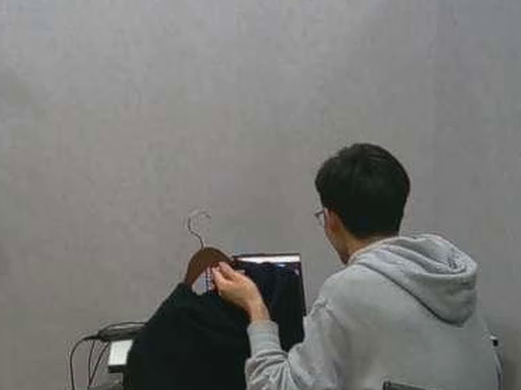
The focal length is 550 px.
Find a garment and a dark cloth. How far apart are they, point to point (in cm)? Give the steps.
Garment: pixel (397, 318), depth ≈ 98.2 cm
Dark cloth: pixel (185, 380), depth ≈ 119.0 cm
Offset across the image ≈ 42.3 cm
Depth offset = 119.0 - 98.2 = 20.8 cm
Total distance = √(offset across the image² + depth offset²) = √(42.3² + 20.8²) = 47.1 cm
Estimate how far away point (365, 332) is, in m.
0.987
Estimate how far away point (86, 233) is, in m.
1.935
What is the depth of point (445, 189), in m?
2.043
